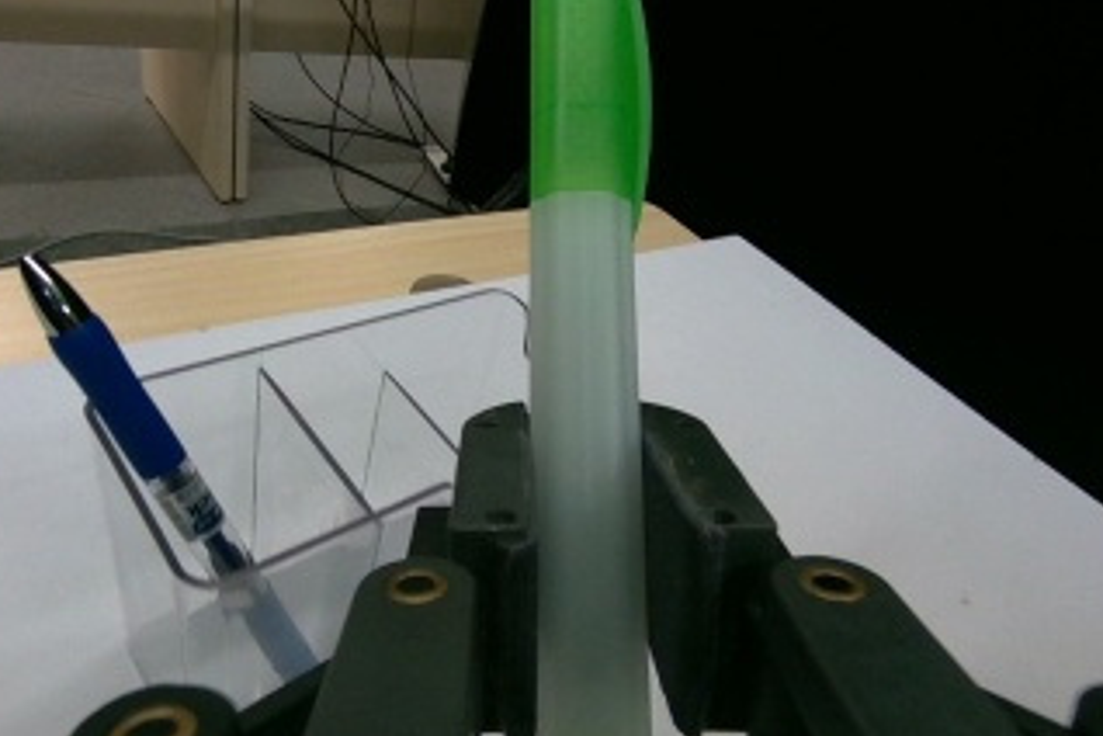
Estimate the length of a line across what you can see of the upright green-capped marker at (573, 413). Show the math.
Real size ~ 1.3 cm
Edges: (532, 413), (639, 413)
Apparent size = 639 - 532 = 107 px
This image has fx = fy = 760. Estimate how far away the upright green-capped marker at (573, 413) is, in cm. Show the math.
Depth = focal length * real size / apparent size = 760 * 1.3 / 107 = 9.2 cm
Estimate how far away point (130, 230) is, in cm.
150.5
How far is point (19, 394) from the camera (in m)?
0.293
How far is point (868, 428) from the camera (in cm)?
42.1
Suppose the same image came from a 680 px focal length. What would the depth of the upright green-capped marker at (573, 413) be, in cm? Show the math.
Depth = focal length * real size / apparent size = 680 * 1.3 / 107 = 8.3 cm
